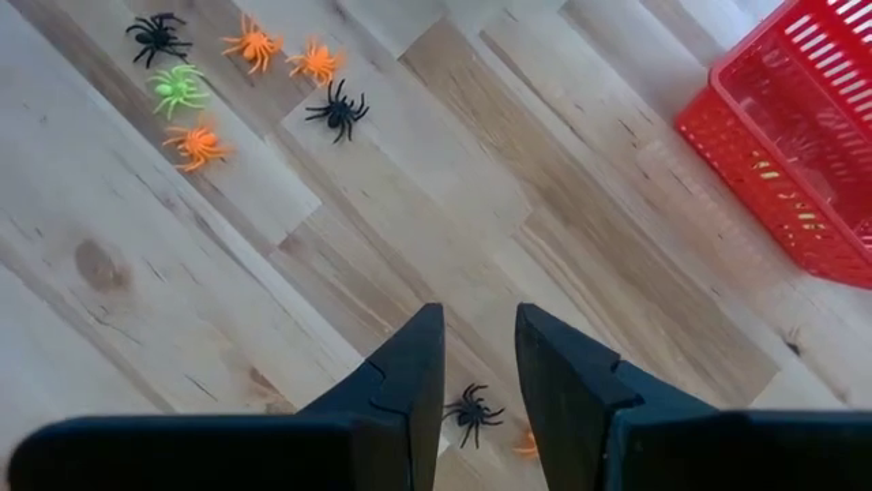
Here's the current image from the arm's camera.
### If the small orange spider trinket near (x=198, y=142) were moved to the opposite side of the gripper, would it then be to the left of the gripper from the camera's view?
no

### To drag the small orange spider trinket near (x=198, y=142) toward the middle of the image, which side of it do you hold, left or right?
right

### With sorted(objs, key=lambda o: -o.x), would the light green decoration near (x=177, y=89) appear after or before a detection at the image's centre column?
after

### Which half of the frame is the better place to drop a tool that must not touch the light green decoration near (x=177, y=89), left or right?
right

